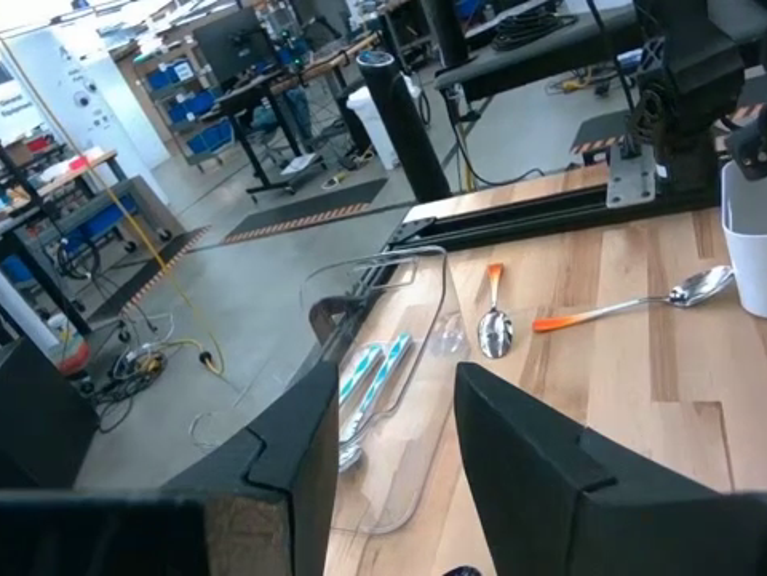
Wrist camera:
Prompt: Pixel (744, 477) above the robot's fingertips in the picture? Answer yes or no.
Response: no

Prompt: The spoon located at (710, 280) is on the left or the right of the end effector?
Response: right

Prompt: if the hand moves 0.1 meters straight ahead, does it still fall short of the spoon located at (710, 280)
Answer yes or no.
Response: yes

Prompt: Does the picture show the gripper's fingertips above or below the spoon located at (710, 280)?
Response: below

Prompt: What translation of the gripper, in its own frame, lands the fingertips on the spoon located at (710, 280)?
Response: right 0.298 meters, down 0.086 meters, forward 0.323 meters

